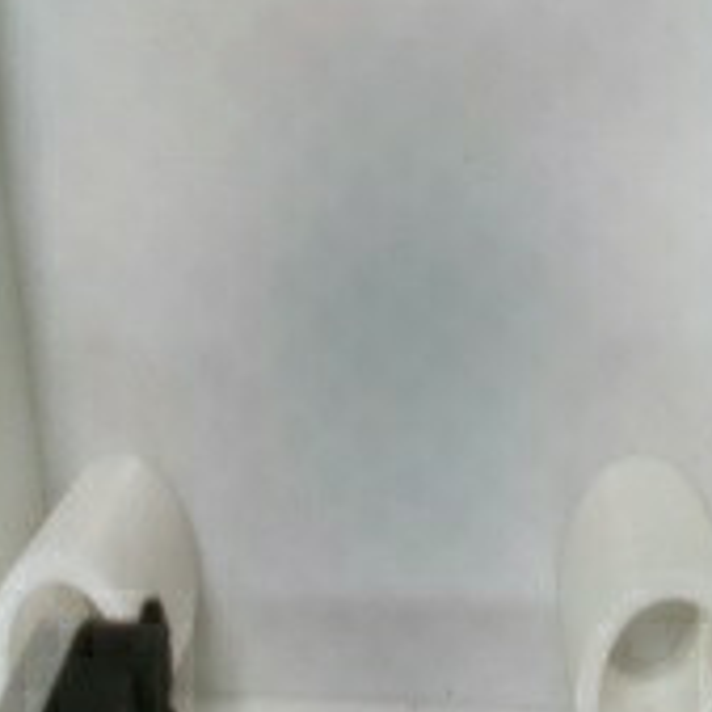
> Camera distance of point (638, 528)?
12.2 cm
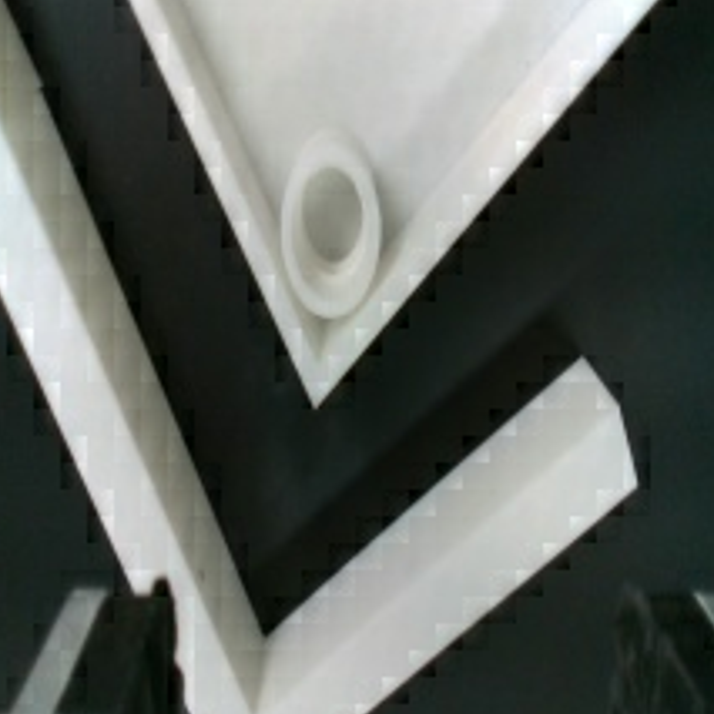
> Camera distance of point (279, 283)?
17.1 cm
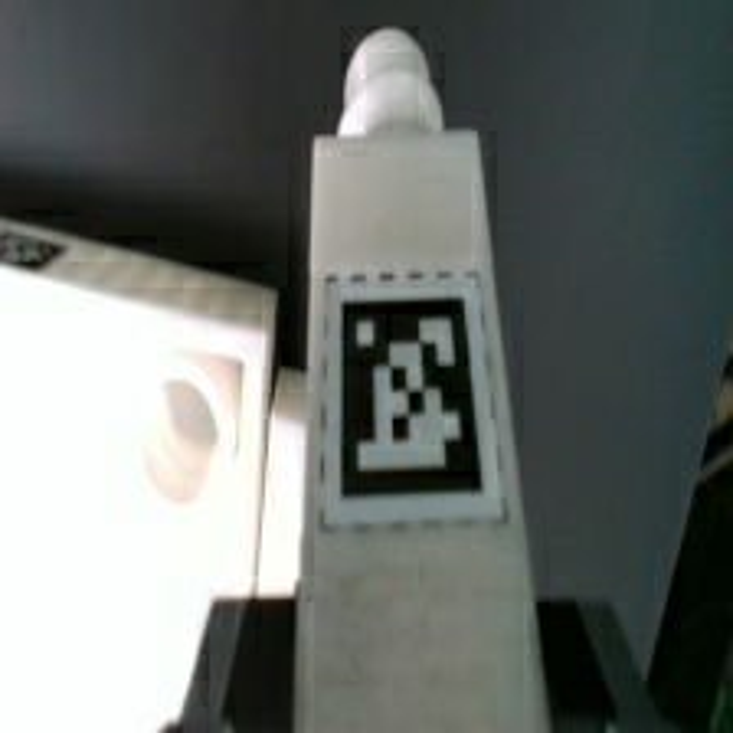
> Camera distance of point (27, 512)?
19.2 cm
